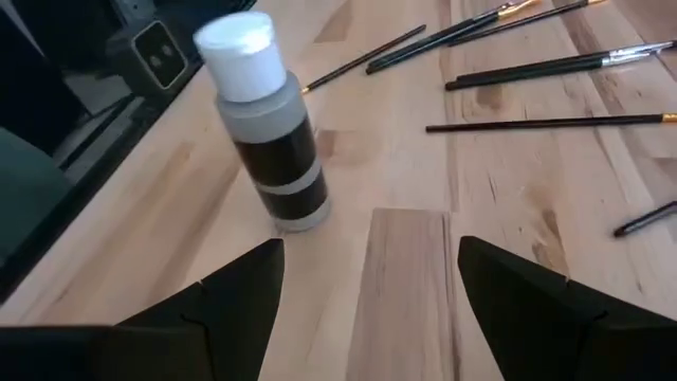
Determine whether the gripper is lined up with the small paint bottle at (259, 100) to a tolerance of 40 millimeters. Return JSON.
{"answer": false}
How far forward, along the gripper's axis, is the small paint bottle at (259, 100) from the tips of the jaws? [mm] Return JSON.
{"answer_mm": 36}
